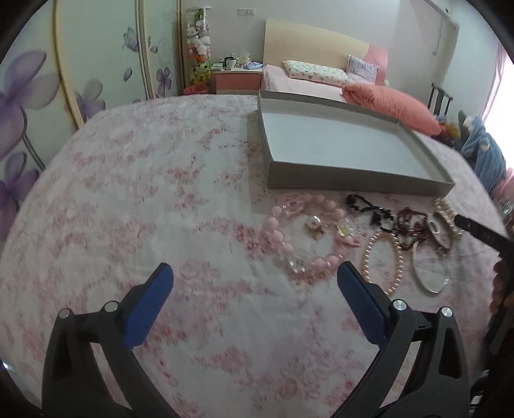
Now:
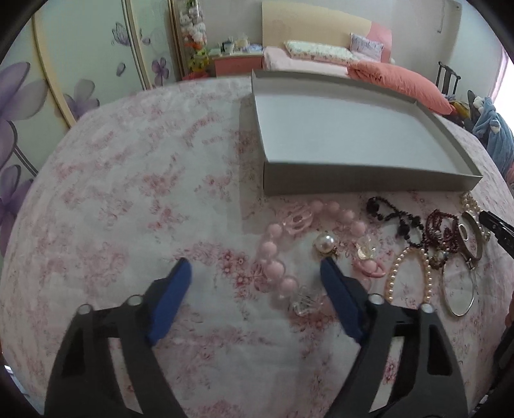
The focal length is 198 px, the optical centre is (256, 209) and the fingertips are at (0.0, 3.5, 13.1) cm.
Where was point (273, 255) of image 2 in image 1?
[276, 227]
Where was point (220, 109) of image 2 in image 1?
[230, 122]
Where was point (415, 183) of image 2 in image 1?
[390, 187]
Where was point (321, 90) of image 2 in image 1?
[315, 111]
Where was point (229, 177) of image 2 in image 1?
[240, 174]
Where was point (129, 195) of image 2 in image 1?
[154, 182]
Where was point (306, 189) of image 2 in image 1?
[300, 185]
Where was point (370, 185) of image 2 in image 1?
[350, 186]
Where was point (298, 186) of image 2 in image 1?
[294, 181]
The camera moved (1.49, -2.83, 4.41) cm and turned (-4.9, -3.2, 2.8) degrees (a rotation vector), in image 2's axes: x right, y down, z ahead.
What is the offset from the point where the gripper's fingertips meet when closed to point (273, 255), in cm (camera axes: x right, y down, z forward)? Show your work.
In image 1: (276, 227)
Lens distortion: small
With the camera's turn undone = (276, 227) rotated by (4.9, 3.2, -2.8) degrees = (288, 209)
Parallax in y = 209 - 255 = -46 px
Pixels from centre = 209 - 209 = 0 px
Depth = (focal length * move down - pixels from centre * move ahead) / parallax = (198 * (-2.83) - 0 * 4.41) / (-46) = (-560.34 - 0) / (-46) = -560.34 / (-46) = 12.2 cm
Right of the camera = (x - centre x) * depth / focal length = (273 - 256) * 12.2 / 198 = 1.0 cm
Down from the camera = (y - centre y) * depth / focal length = (255 - 209) * 12.2 / 198 = 2.8 cm
From the fingertips = (right, down, depth) - fingertips = (1.0, 2.8, 12.2) - (0.0, 3.5, 13.1) = (1.0, -0.7, -0.9) cm
Between the fingers? yes
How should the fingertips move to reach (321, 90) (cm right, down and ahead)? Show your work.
In image 1: (315, 111)
Lens distortion: too large to triangulate
Depth ≈ 25.0 cm
Right of the camera ≈ 9.9 cm
Down from the camera ≈ -18.2 cm
From the fingertips = (right, down, depth) - fingertips = (9.9, -18.2, 25.0) - (0.0, 3.5, 13.1) = (9.9, -21.7, 11.9) cm
Between the fingers? no
